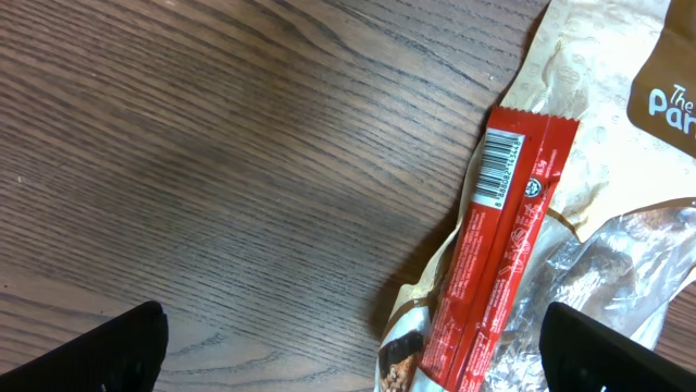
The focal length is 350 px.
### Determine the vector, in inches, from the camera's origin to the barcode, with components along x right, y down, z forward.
(2.6, -0.9, 5.9)

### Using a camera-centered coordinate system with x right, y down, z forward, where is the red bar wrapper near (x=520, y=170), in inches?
(2.8, -0.4, 5.7)

